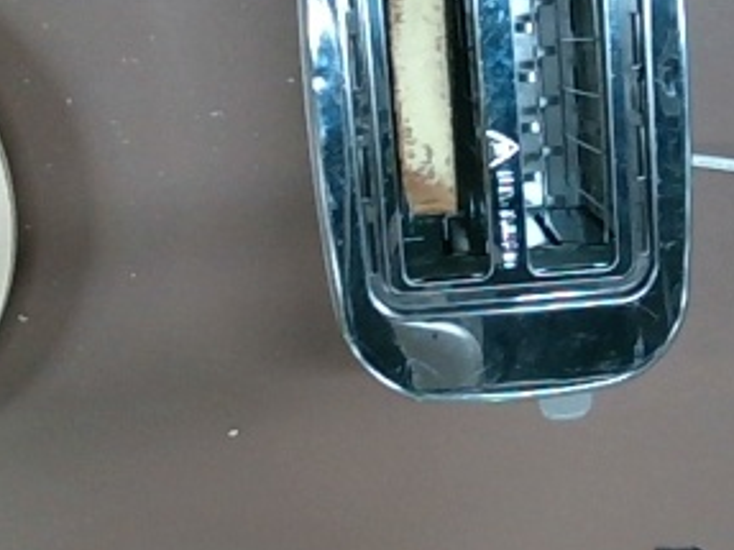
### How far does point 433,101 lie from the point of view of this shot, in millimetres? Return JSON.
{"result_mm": 390}

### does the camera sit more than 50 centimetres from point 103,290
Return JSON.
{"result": true}

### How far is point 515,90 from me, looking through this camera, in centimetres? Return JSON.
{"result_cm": 39.2}

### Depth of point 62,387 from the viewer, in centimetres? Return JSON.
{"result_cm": 62.3}

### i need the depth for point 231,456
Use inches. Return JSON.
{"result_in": 24.7}

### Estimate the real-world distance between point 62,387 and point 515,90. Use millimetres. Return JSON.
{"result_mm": 366}

